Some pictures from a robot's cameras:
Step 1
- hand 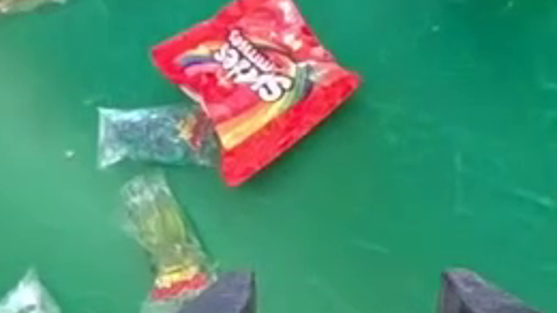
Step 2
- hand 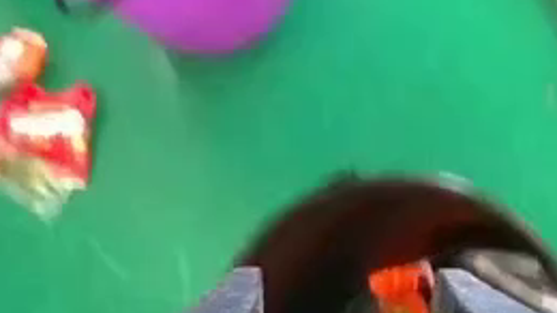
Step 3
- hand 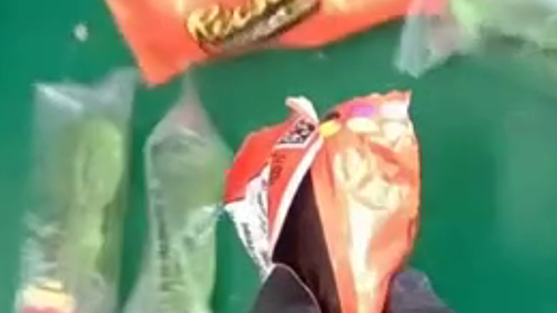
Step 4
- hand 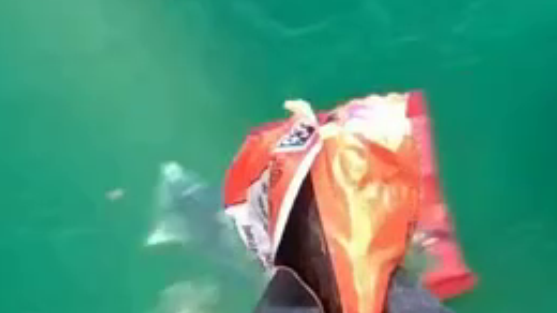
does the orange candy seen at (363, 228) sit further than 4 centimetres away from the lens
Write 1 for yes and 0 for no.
1

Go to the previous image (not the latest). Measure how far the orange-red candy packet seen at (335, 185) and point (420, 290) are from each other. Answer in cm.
about 1.9 centimetres

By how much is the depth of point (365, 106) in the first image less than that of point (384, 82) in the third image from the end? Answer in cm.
9.4 centimetres

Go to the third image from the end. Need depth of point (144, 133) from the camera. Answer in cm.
about 46.7 centimetres

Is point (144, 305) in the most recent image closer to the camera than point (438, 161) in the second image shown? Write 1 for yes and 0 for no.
1

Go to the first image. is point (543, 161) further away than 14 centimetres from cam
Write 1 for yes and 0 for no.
1

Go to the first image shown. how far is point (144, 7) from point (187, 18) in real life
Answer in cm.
about 3.2 centimetres

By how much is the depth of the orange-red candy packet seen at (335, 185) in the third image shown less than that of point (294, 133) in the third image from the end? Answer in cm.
33.3 centimetres

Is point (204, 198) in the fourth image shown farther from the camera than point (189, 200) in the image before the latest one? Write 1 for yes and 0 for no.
1

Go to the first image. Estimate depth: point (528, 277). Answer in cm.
about 27.6 centimetres

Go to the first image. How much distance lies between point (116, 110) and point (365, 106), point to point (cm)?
about 13.7 centimetres

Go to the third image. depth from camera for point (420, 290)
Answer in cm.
about 9.5 centimetres

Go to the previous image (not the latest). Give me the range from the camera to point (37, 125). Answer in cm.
about 19.5 centimetres

